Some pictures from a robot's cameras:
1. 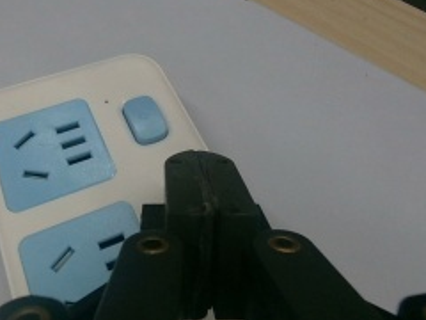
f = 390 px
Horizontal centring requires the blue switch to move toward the right.
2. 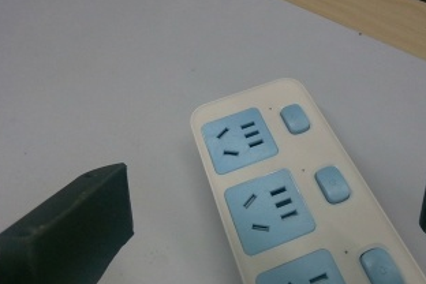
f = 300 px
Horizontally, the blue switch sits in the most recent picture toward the right.
